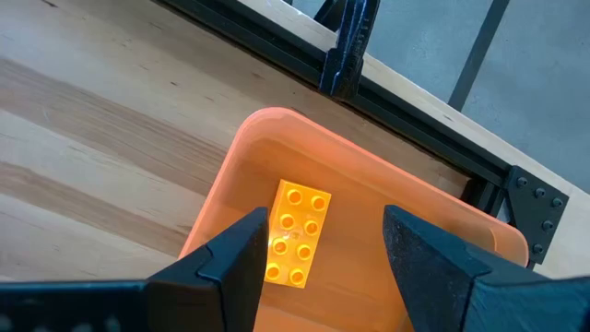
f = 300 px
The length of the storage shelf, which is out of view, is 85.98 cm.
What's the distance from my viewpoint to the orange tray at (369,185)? 22.1 centimetres
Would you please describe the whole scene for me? An orange container holding a single yellow-orange toy brick sits on a light wooden tabletop, seen from above between two dark gripper fingers. A black metal rail runs diagonally along the edge of the table, with a dark bracket bolted near the right side. Beyond the edge, a grey floor is visible.
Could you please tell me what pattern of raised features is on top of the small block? Two rows of round studs
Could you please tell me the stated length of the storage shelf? 85.98 cm
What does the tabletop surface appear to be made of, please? Wood
